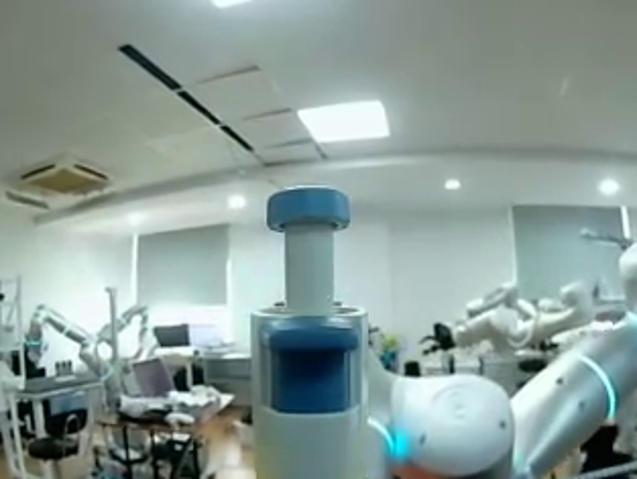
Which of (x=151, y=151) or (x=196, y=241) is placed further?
(x=196, y=241)

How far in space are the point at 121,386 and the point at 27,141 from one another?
2.047m

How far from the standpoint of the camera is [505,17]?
1876 mm

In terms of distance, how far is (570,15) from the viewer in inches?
68.48

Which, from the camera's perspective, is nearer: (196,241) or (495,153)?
(495,153)

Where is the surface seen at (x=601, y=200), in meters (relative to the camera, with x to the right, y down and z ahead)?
(3.490, -0.651, 4.559)

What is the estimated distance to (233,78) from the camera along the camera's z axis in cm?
251.2

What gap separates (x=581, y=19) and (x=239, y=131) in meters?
2.509

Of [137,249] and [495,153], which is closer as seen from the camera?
[495,153]

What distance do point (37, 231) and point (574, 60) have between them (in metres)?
5.718

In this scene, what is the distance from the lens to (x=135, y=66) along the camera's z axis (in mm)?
2201

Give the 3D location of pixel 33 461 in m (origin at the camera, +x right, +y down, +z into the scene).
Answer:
(-2.428, 1.742, 2.696)

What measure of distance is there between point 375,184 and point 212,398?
9.673ft

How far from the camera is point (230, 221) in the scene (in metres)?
5.658

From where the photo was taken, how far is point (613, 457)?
1.579 metres

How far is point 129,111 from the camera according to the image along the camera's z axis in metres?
2.710

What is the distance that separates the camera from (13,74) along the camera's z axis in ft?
6.336

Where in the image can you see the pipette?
(314, 427)
